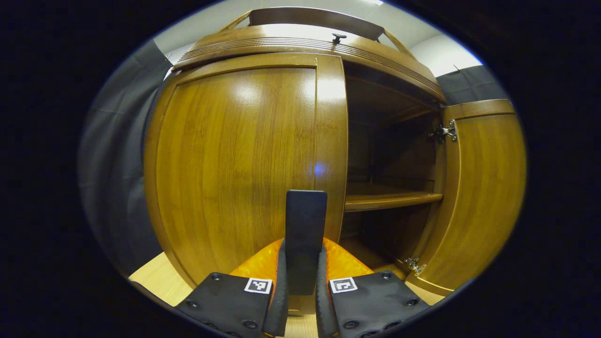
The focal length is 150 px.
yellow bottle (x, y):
not found
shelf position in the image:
(389,201)
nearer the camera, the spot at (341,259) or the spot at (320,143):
the spot at (341,259)
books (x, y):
not found
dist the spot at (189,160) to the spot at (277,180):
11.3 cm
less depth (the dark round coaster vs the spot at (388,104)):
not found
